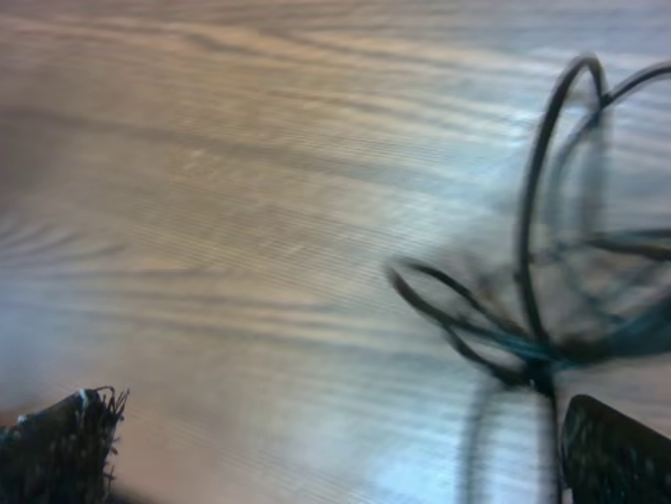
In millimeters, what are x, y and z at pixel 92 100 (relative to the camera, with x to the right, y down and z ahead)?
(-184, -115, 345)

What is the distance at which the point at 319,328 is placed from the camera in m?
0.296

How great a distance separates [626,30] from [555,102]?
4.5cm

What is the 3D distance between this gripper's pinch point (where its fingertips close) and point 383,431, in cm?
21.1

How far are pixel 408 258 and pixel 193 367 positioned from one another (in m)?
0.182

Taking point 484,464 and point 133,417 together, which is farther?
point 133,417

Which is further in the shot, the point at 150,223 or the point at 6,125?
the point at 6,125

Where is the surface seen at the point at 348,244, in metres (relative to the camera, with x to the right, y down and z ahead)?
(0.009, -0.005, 0.283)

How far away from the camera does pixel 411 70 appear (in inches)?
10.16

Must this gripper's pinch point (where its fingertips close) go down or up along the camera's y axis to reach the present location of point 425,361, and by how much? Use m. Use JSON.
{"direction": "down", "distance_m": 0.032}

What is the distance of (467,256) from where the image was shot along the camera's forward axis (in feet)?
0.847

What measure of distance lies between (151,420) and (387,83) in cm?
30.4

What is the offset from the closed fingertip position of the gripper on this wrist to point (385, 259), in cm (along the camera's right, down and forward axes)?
(2.9, -3.0, 18.1)

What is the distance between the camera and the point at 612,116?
225mm

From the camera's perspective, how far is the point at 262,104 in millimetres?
294

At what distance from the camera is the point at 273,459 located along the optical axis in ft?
1.050

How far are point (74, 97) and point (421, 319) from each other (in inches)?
12.18

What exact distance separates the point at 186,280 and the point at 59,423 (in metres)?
0.261

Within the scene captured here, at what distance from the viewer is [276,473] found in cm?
32.1

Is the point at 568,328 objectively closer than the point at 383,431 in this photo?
Yes

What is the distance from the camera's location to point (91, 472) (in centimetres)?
8.7

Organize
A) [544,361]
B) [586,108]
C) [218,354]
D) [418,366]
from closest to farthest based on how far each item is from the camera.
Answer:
[586,108]
[544,361]
[418,366]
[218,354]

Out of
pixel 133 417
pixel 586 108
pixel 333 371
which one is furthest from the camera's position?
pixel 133 417

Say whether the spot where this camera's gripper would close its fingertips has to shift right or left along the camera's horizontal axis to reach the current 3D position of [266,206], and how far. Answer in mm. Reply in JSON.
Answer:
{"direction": "left", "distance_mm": 47}

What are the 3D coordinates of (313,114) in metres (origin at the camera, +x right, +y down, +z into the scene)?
(-0.013, -0.086, 0.282)

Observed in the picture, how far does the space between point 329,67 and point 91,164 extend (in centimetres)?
20.4

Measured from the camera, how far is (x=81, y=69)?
1.134ft
